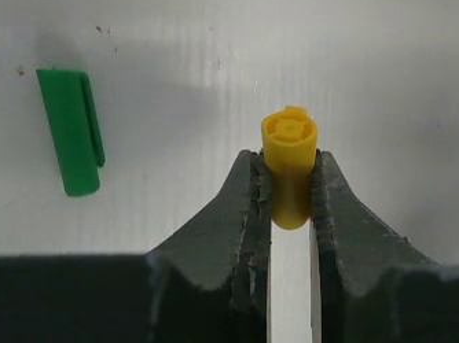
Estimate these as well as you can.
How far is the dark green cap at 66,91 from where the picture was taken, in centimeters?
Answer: ~16.5 centimeters.
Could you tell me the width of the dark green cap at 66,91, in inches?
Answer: ~0.6 inches.
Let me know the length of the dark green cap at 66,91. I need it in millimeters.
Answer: ~40 millimeters.
